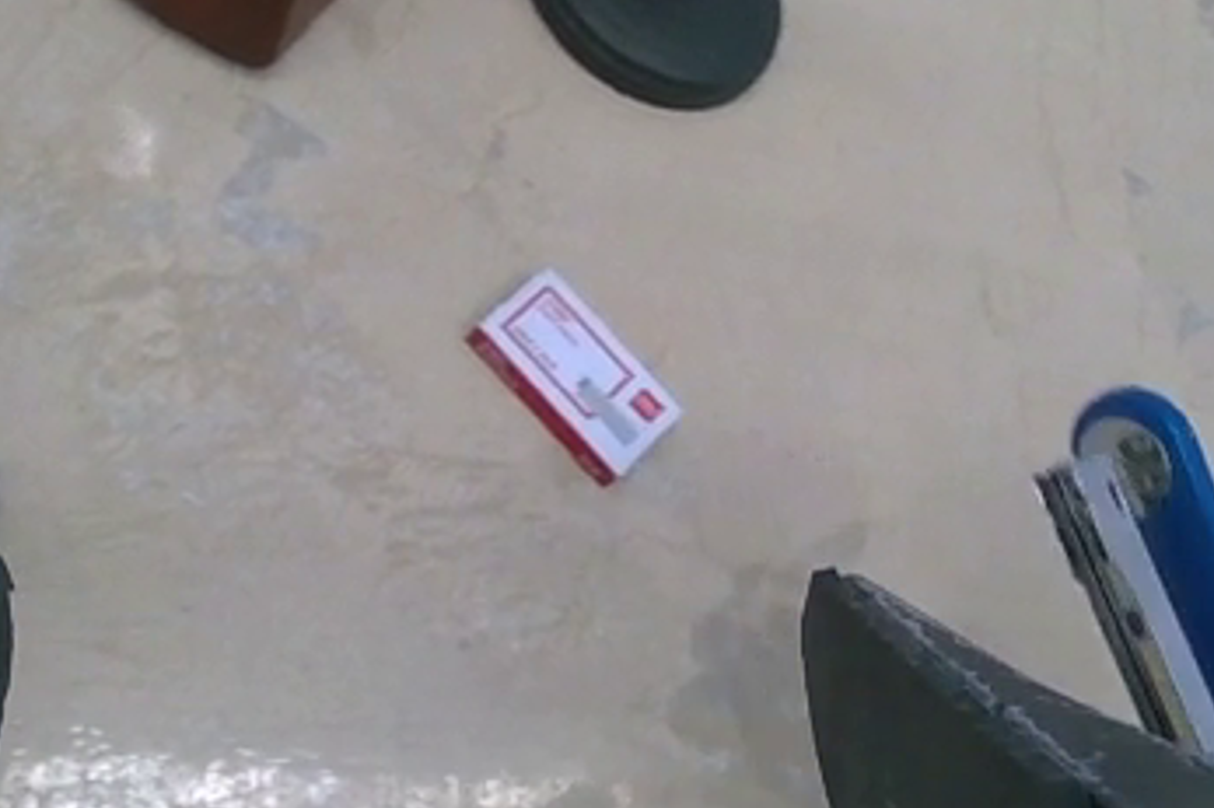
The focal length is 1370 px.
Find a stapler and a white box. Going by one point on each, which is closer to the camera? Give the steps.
Stapler: pixel (1138, 515), depth ~ 37.4 cm
White box: pixel (540, 341), depth ~ 45.5 cm
Depths: 37.4 < 45.5
Closer: stapler
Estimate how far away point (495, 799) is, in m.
0.397
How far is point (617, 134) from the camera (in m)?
0.520
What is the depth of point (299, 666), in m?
0.389
